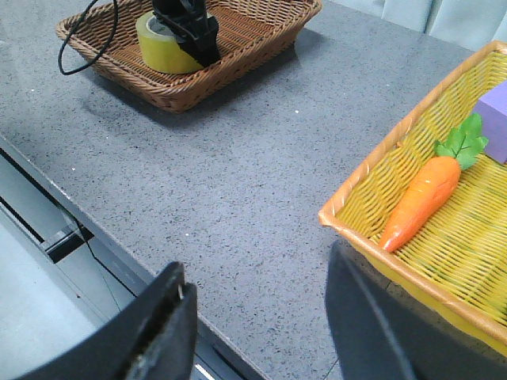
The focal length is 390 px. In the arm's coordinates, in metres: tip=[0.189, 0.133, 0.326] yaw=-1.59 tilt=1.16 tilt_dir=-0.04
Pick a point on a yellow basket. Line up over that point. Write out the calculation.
Yellow basket: at (451, 267)
Where the gripper would land: below the picture
Gap right in the picture ≈ 0.184 m
Gap up in the picture ≈ 0.142 m
Picture right, in the arm's axes = (cos(yaw), sin(yaw)) = (cos(-1.59), sin(-1.59)) = (-0.019, -1.000)
Picture up, in the arm's axes = (-sin(yaw), cos(yaw)) = (1.000, -0.019)
Move = gap right · picture right + gap up · picture up = 0.184 · (-0.019, -1.000) + 0.142 · (1.000, -0.019) = (0.139, -0.187) m
Goal = tip + move = (0.189, 0.133) + (0.139, -0.187) = (0.328, -0.054) m
Distance to move = √(0.139² + (-0.187)²) = 0.233 m
Lined up to begin with (within 0.02 m)? 0.233 ≥ 0.02, so no
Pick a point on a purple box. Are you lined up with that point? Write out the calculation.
Purple box: at (492, 104)
Where the gripper would land: below the picture
Gap right in the picture ≈ 0.259 m
Gap up in the picture ≈ 0.299 m
Picture right, in the arm's axes = (cos(yaw), sin(yaw)) = (cos(-1.59), sin(-1.59)) = (-0.019, -1.000)
Picture up, in the arm's axes = (-sin(yaw), cos(yaw)) = (1.000, -0.019)
Move = gap right · picture right + gap up · picture up = 0.259 · (-0.019, -1.000) + 0.299 · (1.000, -0.019) = (0.294, -0.265) m
Goal = tip + move = (0.189, 0.133) + (0.294, -0.265) = (0.483, -0.132) m
Distance to move = √(0.294² + (-0.265)²) = 0.396 m
Lined up (within 0.02 m)? 0.396 ≥ 0.02, so no
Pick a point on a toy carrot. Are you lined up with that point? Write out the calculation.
Toy carrot: at (432, 186)
Where the gripper would land: below the picture
Gap right in the picture ≈ 0.177 m
Gap up in the picture ≈ 0.210 m
Picture right, in the arm's axes = (cos(yaw), sin(yaw)) = (cos(-1.59), sin(-1.59)) = (-0.019, -1.000)
Picture up, in the arm's axes = (-sin(yaw), cos(yaw)) = (1.000, -0.019)
Move = gap right · picture right + gap up · picture up = 0.177 · (-0.019, -1.000) + 0.210 · (1.000, -0.019) = (0.207, -0.181) m
Goal = tip + move = (0.189, 0.133) + (0.207, -0.181) = (0.396, -0.048) m
Distance to move = √(0.207² + (-0.181)²) = 0.275 m
Lined up (within 0.02 m)? 0.275 ≥ 0.02, so no
